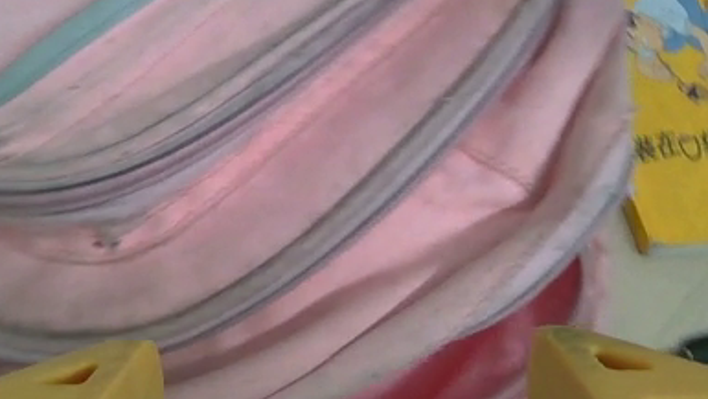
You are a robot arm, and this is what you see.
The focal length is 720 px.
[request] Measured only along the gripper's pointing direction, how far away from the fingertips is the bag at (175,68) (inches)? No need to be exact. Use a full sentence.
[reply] In the gripper's forward direction, the gap from the tips to the bag at (175,68) measures 4 inches.
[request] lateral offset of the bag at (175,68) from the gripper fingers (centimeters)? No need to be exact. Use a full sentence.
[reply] The sideways correction needed to align the end effector with the bag at (175,68) is 4 centimeters to the left.
